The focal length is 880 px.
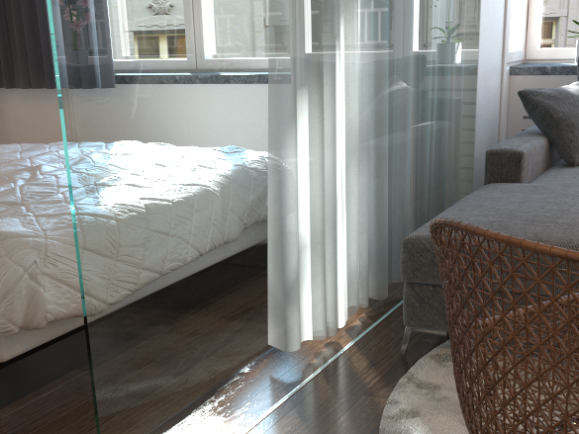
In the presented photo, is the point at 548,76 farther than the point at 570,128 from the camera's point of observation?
Yes

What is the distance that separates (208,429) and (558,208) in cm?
148

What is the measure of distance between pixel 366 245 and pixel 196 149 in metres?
1.15

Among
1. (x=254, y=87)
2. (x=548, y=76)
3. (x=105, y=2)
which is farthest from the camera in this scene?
(x=548, y=76)

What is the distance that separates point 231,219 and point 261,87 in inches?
14.1

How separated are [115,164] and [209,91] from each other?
0.39 metres

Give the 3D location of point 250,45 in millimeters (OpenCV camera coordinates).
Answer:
(-96, -417, 2243)

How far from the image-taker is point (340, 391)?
259 cm

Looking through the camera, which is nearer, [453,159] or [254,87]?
[254,87]

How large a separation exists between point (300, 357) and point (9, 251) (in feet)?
2.94

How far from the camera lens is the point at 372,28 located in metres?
2.96

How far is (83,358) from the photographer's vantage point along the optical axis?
287cm

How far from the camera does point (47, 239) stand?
2.54 m

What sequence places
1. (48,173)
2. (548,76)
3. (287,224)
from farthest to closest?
(548,76) → (48,173) → (287,224)

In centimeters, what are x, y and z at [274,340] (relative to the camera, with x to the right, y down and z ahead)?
(-4, 35, 246)

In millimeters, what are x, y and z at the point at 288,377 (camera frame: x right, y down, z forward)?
(-3, 474, 2562)

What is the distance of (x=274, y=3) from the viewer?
2340 millimetres

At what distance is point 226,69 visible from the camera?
2143mm

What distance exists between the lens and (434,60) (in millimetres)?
3561

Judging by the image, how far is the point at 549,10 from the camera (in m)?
60.1

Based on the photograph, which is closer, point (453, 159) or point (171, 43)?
point (171, 43)

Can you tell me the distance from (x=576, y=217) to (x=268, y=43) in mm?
1175

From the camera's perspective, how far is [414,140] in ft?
11.2
